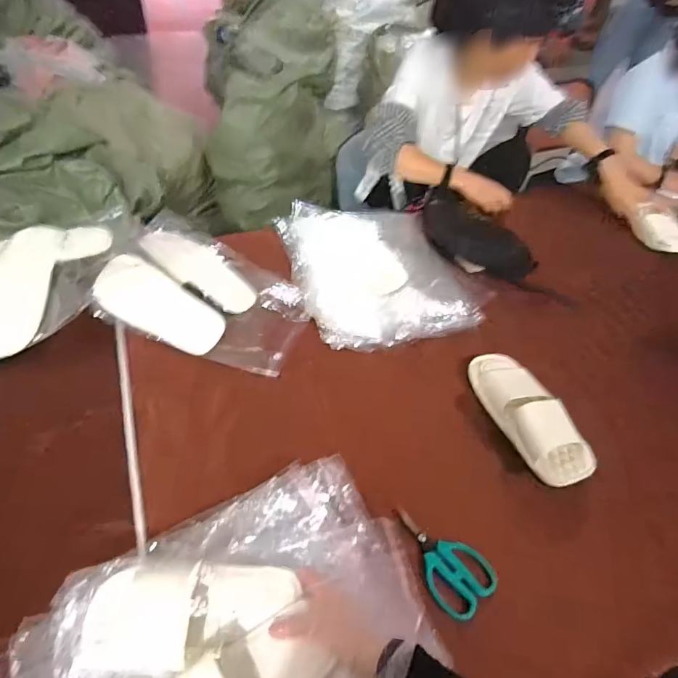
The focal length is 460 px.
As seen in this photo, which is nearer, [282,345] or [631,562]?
[631,562]

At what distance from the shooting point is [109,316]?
32.03 inches

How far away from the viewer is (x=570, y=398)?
0.90m

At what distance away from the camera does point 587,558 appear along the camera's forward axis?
24.77 inches

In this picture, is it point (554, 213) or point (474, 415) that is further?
point (554, 213)

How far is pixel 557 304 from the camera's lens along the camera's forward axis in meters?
0.97

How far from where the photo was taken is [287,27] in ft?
7.85

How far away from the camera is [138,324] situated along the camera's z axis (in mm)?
797

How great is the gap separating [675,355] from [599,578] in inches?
18.85

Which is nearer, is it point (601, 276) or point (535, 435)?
point (535, 435)

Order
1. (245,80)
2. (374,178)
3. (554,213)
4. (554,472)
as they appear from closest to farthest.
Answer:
(554,472), (554,213), (374,178), (245,80)

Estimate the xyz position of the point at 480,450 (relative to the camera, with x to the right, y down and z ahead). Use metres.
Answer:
(0.224, 0.176, 0.728)

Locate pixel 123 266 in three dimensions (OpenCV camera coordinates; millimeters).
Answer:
(-385, -129, 822)

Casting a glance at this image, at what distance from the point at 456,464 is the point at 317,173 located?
1597 mm

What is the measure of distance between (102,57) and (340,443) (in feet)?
7.88

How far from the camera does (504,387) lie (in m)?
0.75

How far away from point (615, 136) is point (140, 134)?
161.8 centimetres

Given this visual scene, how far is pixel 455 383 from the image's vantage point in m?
0.81

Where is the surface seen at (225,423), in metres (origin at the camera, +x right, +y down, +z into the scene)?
(-0.175, 0.130, 0.709)

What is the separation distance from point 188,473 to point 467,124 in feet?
3.83

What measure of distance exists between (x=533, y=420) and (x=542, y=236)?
644 mm

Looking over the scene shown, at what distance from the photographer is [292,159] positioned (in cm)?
175.5

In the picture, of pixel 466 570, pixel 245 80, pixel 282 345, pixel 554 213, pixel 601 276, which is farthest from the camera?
pixel 245 80
